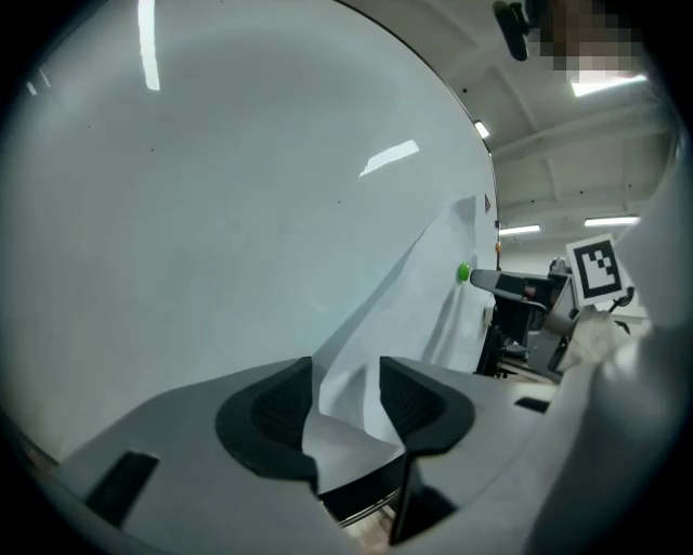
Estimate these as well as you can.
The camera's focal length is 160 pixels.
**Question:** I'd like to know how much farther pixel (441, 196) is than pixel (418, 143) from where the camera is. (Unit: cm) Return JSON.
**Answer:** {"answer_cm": 2.5}

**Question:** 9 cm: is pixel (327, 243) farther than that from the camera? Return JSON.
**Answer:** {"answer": true}

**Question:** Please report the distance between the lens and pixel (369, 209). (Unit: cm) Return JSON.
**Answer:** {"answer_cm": 12.4}

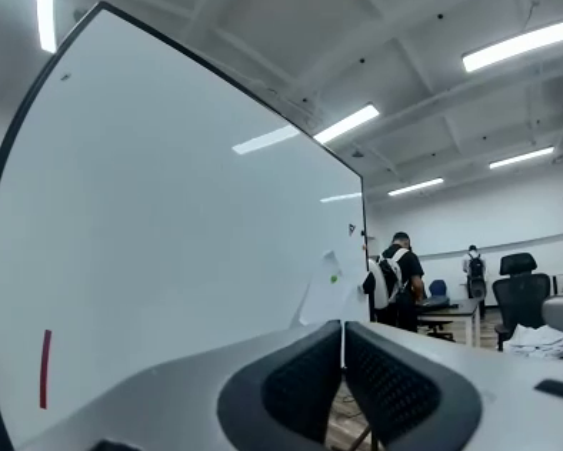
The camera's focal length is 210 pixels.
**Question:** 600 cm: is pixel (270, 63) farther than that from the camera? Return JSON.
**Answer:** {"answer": false}

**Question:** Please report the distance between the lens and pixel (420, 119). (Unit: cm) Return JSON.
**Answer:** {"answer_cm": 264.5}

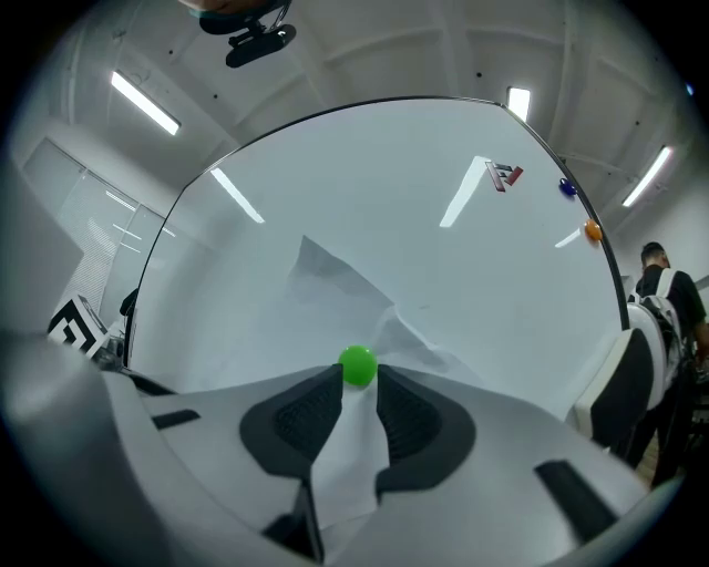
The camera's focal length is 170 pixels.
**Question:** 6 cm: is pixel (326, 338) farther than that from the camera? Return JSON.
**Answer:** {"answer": true}

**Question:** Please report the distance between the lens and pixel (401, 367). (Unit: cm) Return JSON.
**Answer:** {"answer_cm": 12.4}

